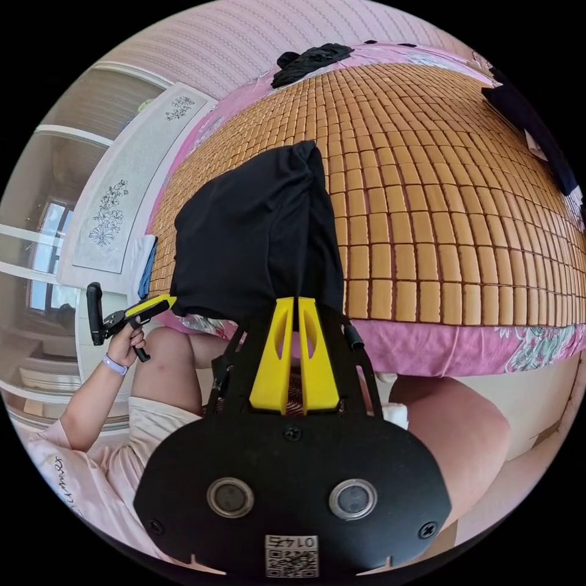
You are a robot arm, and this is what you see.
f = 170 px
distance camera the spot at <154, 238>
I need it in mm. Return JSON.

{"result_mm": 501}

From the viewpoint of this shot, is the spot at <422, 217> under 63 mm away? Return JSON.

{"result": false}

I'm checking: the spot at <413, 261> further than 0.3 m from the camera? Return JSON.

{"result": false}

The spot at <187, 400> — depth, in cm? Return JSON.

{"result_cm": 27.9}

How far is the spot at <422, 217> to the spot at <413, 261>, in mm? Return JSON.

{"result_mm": 51}

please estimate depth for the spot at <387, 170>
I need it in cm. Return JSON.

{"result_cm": 15.3}

